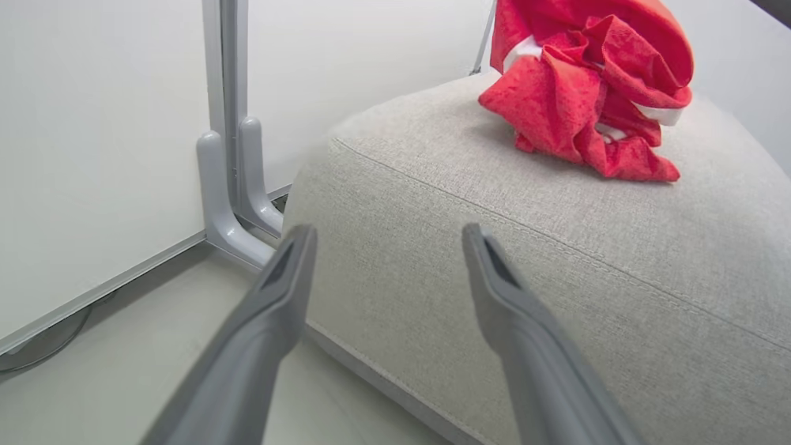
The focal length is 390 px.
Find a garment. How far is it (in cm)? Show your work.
Position in the image: (591, 52)
Edges: (492, 55), (687, 84)
Span in pixels = √((687 - 492)² + (84 - 55)²) = 197 px
Real span ≈ 18.0 cm
Depth = focal length × real span / span in pixels = 390 × 18.0 / 197 = 35.6 cm
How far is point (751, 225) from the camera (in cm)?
30.6
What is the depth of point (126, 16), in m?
0.39
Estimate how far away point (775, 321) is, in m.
0.24
